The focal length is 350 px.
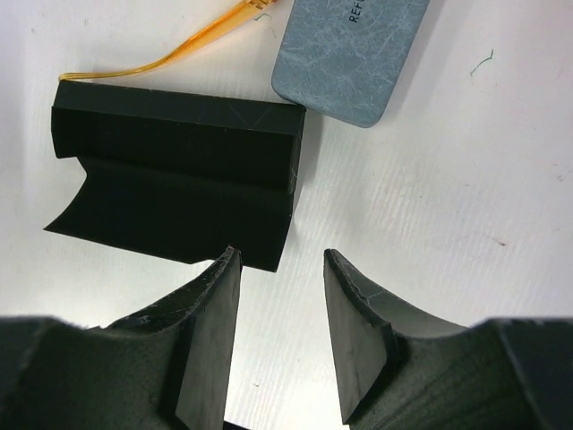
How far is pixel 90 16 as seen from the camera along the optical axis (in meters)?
0.24

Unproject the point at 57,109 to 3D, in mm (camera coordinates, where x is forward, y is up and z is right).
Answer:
(218, 67, -144)

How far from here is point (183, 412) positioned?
70mm

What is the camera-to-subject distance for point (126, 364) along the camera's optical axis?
0.154ft

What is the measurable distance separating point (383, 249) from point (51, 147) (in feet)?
0.84

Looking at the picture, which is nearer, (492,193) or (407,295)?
(492,193)

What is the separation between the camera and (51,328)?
0.03 meters

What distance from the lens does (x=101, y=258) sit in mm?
276

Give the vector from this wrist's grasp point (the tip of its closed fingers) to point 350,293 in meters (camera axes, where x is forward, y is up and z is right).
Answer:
(-0.054, -0.004, 0.019)

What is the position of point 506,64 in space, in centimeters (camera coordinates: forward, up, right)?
(19.9, 8.7, 12.6)

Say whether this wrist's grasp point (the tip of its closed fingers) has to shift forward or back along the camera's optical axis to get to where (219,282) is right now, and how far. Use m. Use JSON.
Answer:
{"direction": "back", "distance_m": 0.046}

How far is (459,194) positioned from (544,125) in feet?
0.20

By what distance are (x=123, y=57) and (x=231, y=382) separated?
0.840ft

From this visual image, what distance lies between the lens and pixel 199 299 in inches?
3.57

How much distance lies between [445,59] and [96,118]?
0.707ft

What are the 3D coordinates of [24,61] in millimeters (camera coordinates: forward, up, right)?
(251, 112, -190)

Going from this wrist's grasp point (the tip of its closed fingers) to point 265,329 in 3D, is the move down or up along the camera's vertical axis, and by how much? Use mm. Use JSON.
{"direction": "down", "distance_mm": 69}

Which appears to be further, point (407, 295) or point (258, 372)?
point (258, 372)

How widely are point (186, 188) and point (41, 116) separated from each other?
0.13m

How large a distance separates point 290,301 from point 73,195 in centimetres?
18.5

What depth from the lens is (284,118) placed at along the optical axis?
19.8cm

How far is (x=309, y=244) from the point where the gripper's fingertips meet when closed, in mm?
95

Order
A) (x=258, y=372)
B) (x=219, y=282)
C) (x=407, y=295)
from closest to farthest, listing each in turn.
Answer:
(x=219, y=282) < (x=407, y=295) < (x=258, y=372)

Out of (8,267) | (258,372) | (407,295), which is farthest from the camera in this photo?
(8,267)

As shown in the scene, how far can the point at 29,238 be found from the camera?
285 mm

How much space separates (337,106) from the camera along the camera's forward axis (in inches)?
7.35

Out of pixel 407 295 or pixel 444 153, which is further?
pixel 407 295
